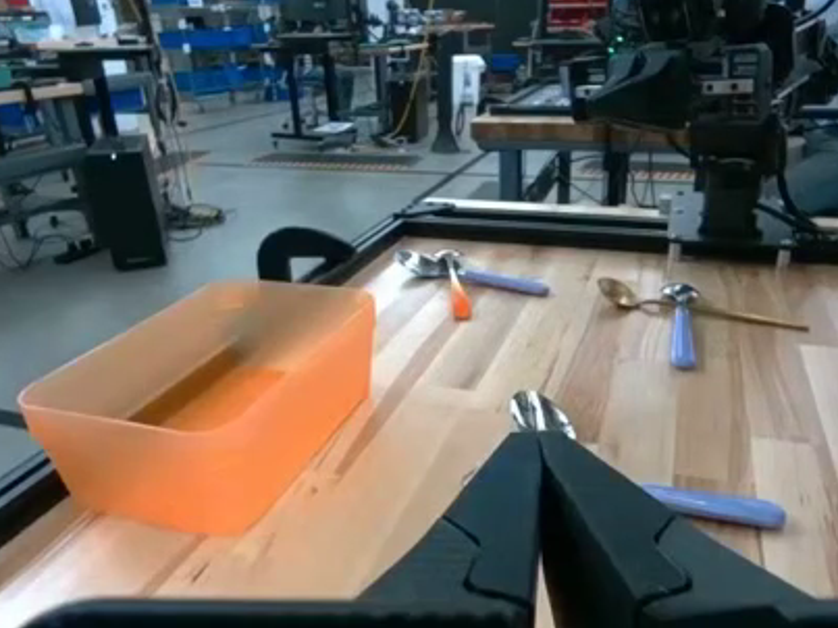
(1) From the viewpoint of someone facing the lens, which side is the orange-handled spoon located at (446,256) on when compared to the gold spoon located at (616,290), right or left?
Solution: Right
(2) Does the left side of the frame lie nearer to the orange tray located at (196,404) than the right side does?
Solution: Yes
(3) If the gold spoon located at (616,290) and the orange-handled spoon located at (446,256) swapped places, which one would move leftward in the picture, the orange-handled spoon located at (446,256) or the gold spoon located at (616,290)?
Solution: The gold spoon
